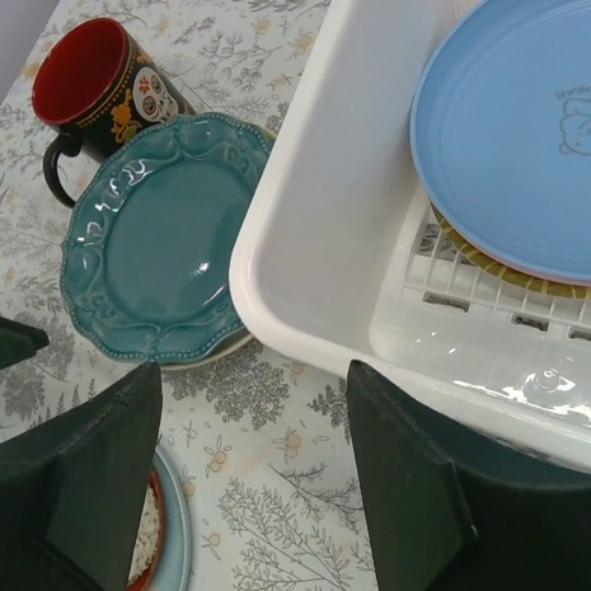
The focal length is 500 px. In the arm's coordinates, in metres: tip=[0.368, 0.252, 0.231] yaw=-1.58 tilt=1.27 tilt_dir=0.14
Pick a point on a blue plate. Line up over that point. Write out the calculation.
Blue plate: at (539, 126)
Going straight down, the gripper lands at: (396, 443)
Offset right in the picture ~ 0.111 m
Offset up in the picture ~ 0.168 m
Picture right, in the arm's axes = (cos(yaw), sin(yaw)) = (cos(-1.58), sin(-1.58)) = (-0.009, -1.000)
Picture up, in the arm's axes = (-sin(yaw), cos(yaw)) = (1.000, -0.009)
Move = offset right * picture right + offset up * picture up = 0.111 * (-0.009, -1.000) + 0.168 * (1.000, -0.009) = (0.167, -0.113) m
Target = tip + move = (0.368, 0.252) + (0.167, -0.113) = (0.535, 0.139) m
Length of the move = sqrt(0.167**2 + (-0.113)**2) = 0.202 m
Lined up before moving (within 0.02 m)? 0.202 >= 0.02, so no
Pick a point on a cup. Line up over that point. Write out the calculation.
Cup: at (89, 76)
Going straight down, the gripper lands at: (396, 443)
Offset right in the picture ~ -0.222 m
Offset up in the picture ~ 0.320 m
Picture right, in the arm's axes = (cos(yaw), sin(yaw)) = (cos(-1.58), sin(-1.58)) = (-0.009, -1.000)
Picture up, in the arm's axes = (-sin(yaw), cos(yaw)) = (1.000, -0.009)
Move = offset right * picture right + offset up * picture up = -0.222 * (-0.009, -1.000) + 0.320 * (1.000, -0.009) = (0.322, 0.219) m
Target = tip + move = (0.368, 0.252) + (0.322, 0.219) = (0.690, 0.471) m
Length of the move = sqrt(0.322**2 + 0.219**2) = 0.389 m
Lined up before moving (within 0.02 m)? 0.389 >= 0.02, so no
